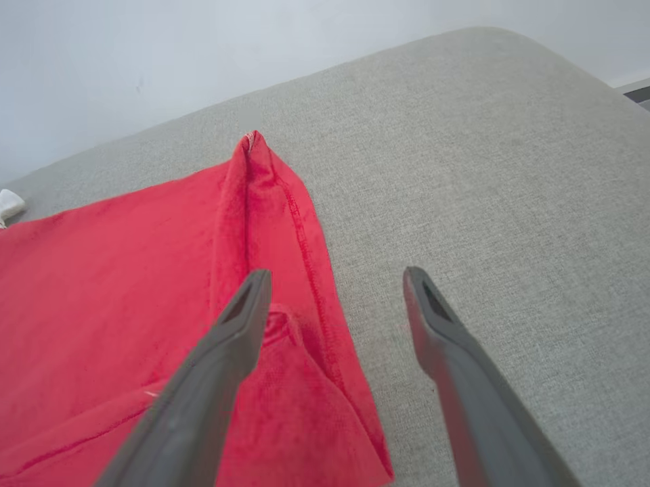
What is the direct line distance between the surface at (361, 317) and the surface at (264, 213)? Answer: About 10.9 cm, straight-line.
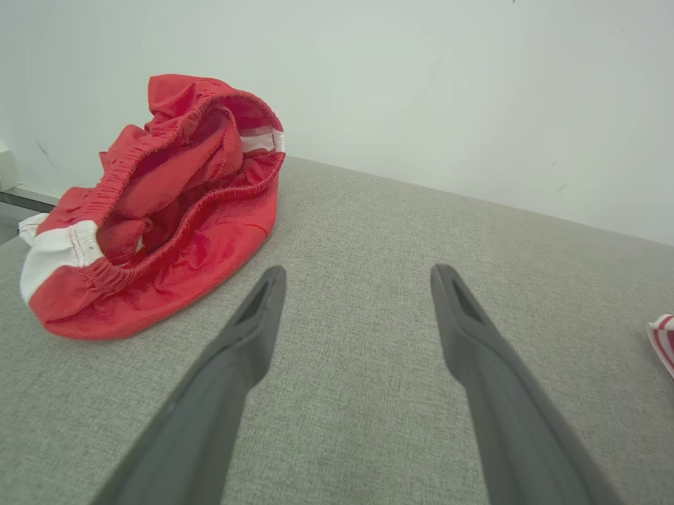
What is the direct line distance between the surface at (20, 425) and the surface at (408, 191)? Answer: About 38.6 cm, straight-line.
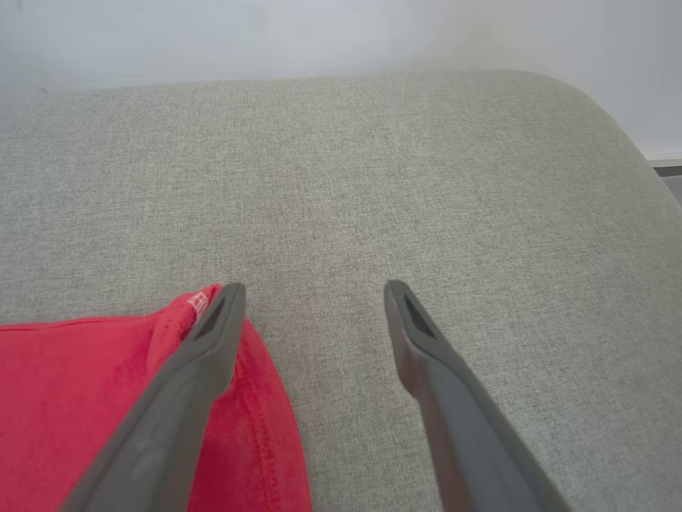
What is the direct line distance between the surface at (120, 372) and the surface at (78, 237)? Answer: About 7.4 cm, straight-line.
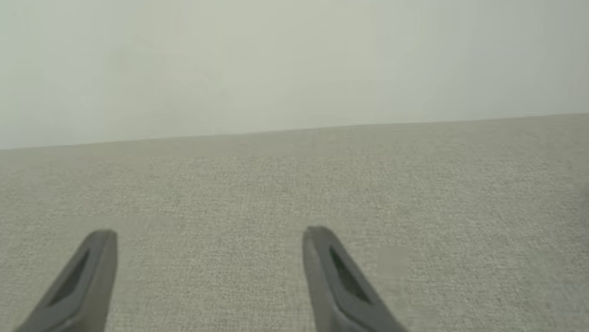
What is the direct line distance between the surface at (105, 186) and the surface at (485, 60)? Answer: About 46.2 cm, straight-line.
